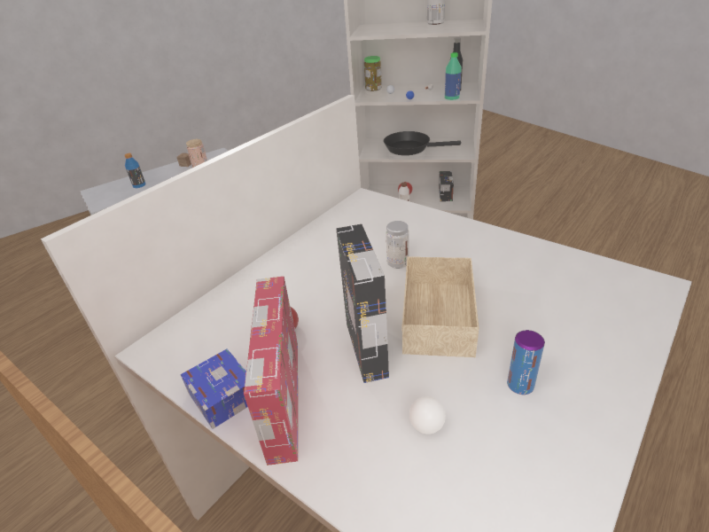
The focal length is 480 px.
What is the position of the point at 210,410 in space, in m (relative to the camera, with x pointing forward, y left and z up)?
(0.906, 0.274, -0.274)

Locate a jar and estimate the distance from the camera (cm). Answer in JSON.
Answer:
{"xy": [397, 244], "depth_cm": 125.6}

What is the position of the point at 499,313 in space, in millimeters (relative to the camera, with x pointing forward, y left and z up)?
(1139, -347, -114)

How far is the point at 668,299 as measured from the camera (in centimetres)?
113.6

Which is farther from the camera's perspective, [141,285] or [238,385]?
[141,285]

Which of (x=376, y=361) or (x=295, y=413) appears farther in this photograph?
(x=376, y=361)

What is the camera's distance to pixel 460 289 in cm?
121.6

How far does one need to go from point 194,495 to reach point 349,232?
43.34 inches

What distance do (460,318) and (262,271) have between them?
565 mm

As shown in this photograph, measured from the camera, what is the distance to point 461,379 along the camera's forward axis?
98.9 centimetres

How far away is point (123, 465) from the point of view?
176.3cm

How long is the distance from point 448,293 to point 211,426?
0.638 m

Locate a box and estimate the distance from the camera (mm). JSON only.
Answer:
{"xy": [364, 301], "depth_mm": 869}

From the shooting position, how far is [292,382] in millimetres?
922

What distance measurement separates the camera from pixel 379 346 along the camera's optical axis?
94.3 centimetres

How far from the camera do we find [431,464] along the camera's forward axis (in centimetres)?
84.2

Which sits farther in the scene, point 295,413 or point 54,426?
point 295,413

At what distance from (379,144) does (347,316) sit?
165.6 centimetres

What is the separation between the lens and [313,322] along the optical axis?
1161 millimetres

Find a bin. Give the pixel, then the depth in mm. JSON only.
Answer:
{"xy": [441, 305], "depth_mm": 1172}

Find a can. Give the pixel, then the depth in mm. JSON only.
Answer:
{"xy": [525, 362], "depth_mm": 889}
